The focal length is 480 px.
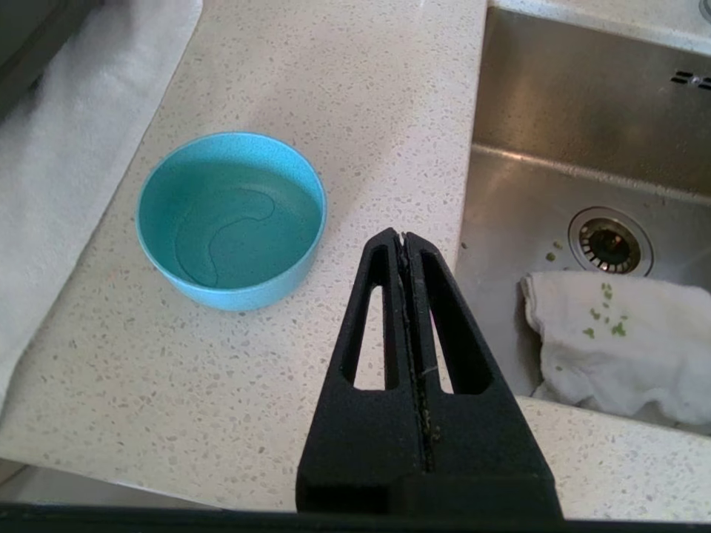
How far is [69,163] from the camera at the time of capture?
350 millimetres

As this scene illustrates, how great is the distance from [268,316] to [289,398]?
57 millimetres

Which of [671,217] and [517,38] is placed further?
[671,217]

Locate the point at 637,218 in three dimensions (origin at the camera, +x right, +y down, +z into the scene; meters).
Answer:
(0.403, -0.068, 0.681)

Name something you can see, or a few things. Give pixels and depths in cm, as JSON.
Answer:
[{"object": "blue bowl", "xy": [231, 218], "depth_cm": 33.9}, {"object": "sink", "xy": [621, 133], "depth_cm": 62.7}]

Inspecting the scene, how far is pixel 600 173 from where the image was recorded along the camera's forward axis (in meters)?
0.691

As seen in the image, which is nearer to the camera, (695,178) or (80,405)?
(80,405)

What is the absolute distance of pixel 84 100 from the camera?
372 millimetres

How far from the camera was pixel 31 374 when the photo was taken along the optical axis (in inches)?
11.39

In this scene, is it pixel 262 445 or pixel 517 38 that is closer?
pixel 262 445

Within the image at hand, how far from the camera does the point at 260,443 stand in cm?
28.5

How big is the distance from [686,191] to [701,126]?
0.132m

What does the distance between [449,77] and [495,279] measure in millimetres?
282

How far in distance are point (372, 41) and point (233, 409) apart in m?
0.343

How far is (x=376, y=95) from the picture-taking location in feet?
1.360

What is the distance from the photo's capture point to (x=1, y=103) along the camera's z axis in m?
0.294

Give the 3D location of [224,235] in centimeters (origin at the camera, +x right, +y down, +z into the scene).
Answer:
(-9.2, -2.2, 33.6)

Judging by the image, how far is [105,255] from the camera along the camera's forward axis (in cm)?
32.7
